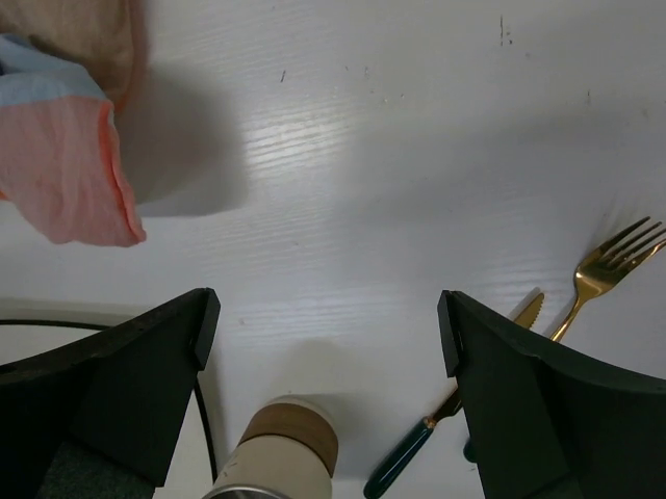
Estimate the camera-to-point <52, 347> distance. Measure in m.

0.306

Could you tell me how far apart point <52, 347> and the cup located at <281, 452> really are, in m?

0.199

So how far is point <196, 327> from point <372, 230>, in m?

0.132

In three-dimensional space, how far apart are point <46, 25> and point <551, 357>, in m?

0.281

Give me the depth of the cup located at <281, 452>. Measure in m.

0.244

